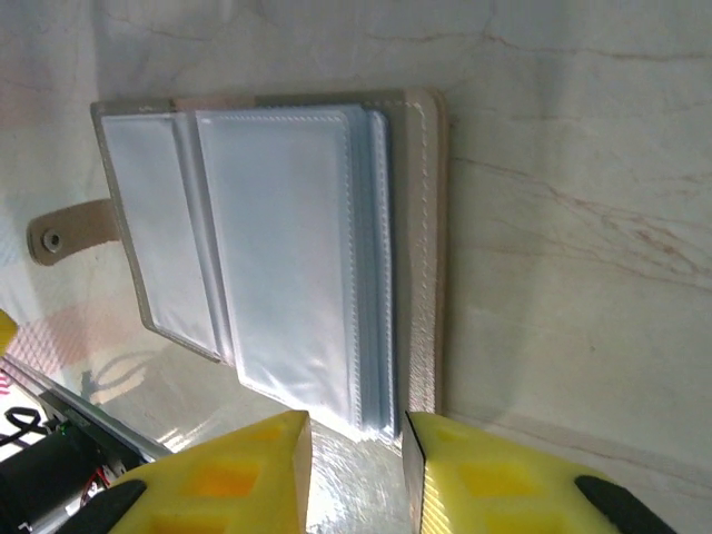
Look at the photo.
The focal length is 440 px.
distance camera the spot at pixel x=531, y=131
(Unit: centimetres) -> 8.4 cm.
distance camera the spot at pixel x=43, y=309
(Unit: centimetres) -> 35.5 cm.
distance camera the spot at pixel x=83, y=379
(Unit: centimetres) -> 35.2 cm.
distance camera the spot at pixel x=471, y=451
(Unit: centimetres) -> 7.1 cm.
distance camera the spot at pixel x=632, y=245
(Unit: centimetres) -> 8.0 cm.
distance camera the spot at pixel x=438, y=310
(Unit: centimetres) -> 10.7 cm.
